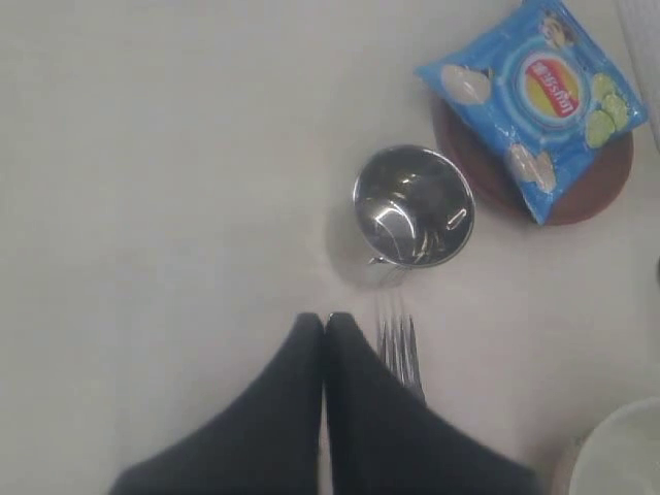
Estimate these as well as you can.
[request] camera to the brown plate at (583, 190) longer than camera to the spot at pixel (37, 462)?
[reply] Yes
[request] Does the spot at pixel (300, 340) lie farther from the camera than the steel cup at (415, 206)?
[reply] No
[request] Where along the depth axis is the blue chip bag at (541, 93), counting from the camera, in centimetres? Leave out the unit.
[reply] 35
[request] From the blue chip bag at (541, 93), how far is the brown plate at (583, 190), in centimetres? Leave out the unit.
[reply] 8
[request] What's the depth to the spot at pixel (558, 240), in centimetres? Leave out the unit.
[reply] 37
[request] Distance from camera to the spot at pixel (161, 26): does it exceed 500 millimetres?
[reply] No
